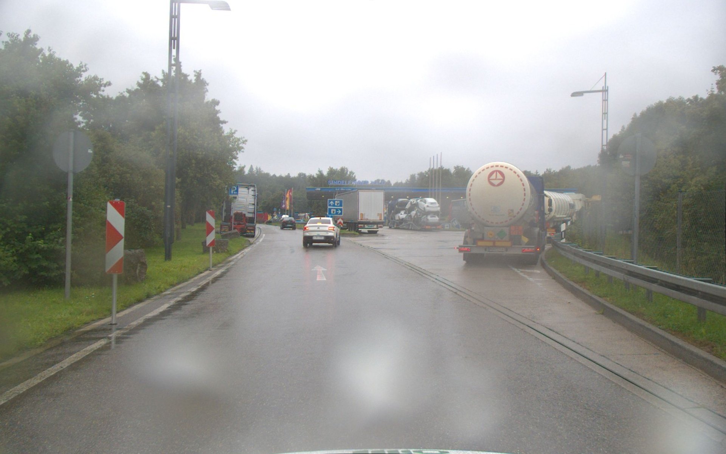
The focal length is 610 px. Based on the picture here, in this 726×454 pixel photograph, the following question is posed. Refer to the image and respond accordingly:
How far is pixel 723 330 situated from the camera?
24.1ft

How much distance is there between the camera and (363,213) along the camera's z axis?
5707cm

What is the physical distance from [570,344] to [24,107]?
9927 millimetres

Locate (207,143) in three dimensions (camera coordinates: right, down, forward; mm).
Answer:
(-8016, -3754, 30372)

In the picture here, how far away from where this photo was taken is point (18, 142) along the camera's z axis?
437 inches

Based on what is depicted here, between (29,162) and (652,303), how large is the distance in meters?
11.1

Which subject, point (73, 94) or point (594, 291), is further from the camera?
point (73, 94)

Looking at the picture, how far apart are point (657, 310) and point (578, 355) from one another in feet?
8.88

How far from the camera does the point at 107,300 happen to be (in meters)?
10.6

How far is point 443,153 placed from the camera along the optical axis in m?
20.1

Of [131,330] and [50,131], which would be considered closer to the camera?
[131,330]

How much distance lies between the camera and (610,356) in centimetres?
694

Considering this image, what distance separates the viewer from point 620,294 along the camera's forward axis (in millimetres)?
10809

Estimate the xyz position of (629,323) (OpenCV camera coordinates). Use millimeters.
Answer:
(3731, 1363, 8739)

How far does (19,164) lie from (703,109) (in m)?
19.8

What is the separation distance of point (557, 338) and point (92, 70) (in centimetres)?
1129

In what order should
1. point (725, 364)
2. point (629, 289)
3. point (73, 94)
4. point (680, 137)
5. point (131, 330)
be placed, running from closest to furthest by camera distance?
point (725, 364) → point (131, 330) → point (629, 289) → point (73, 94) → point (680, 137)

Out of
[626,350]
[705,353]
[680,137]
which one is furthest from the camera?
[680,137]

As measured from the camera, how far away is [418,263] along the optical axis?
21047 millimetres

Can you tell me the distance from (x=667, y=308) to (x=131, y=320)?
25.3ft

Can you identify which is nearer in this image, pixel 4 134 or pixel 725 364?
pixel 725 364

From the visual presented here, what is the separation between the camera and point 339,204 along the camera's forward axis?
60034 millimetres

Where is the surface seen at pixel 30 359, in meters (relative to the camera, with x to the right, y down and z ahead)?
(-3.83, 1.47, 6.90)
